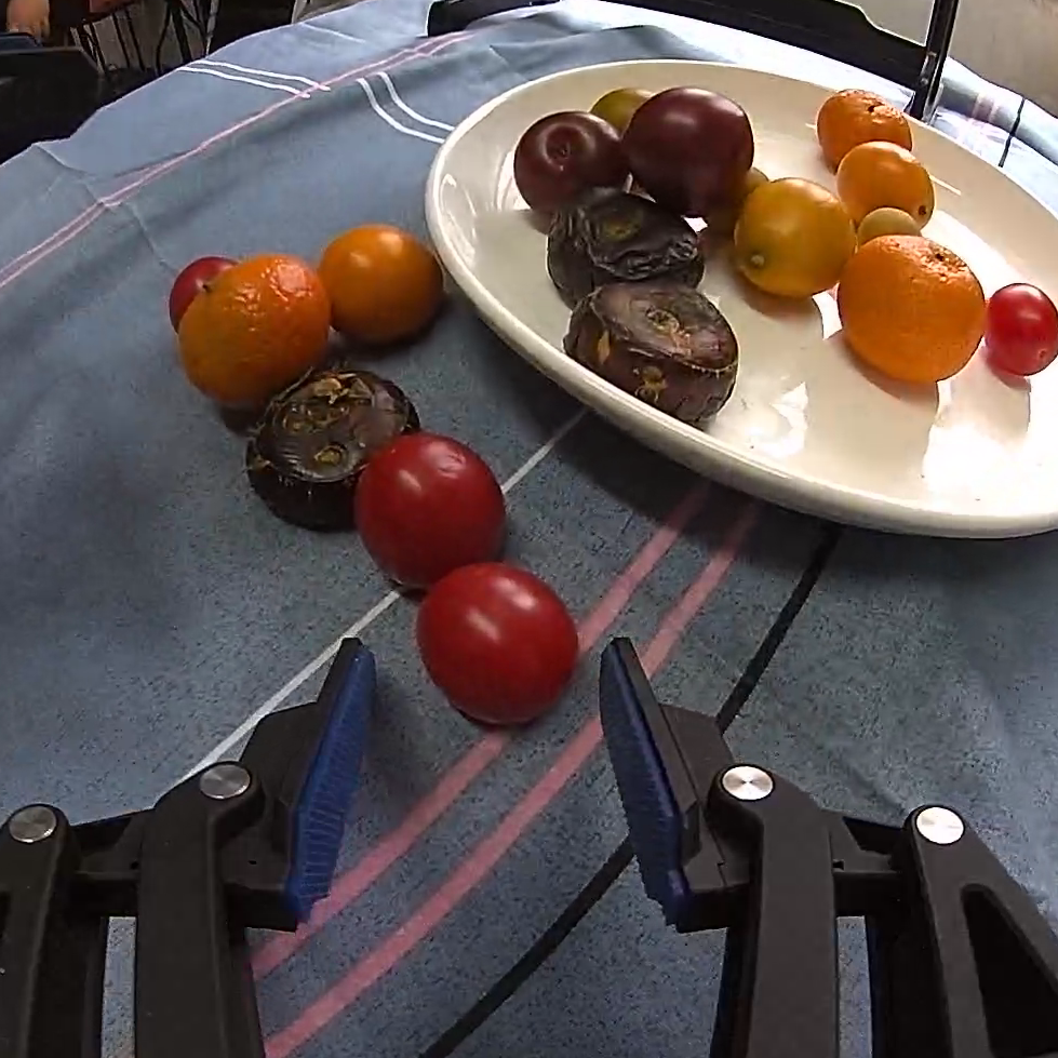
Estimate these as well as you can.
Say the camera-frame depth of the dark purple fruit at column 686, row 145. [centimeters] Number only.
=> 16.4
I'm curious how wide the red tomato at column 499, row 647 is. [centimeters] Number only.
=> 2.7
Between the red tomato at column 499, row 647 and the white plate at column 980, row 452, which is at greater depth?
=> white plate
